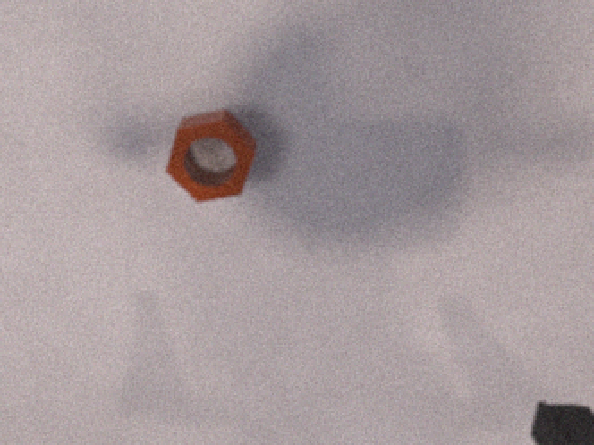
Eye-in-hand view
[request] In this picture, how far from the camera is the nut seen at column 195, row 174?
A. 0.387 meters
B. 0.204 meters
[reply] B
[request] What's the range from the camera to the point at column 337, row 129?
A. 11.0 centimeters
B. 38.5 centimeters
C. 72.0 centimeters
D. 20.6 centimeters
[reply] D
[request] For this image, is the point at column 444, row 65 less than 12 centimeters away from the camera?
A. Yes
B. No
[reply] B
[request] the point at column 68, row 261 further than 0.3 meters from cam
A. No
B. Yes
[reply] A
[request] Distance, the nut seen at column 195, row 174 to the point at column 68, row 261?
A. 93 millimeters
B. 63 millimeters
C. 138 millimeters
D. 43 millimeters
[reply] B
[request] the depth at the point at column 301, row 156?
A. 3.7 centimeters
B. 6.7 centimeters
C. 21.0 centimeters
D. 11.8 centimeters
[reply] C
